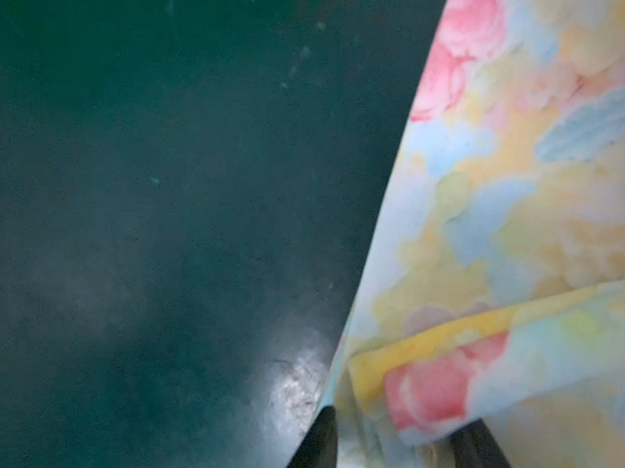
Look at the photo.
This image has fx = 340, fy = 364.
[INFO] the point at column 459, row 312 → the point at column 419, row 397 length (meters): 0.025
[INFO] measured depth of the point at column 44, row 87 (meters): 0.124
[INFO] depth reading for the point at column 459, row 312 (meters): 0.092
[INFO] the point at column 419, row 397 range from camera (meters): 0.087
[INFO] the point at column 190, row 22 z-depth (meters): 0.110
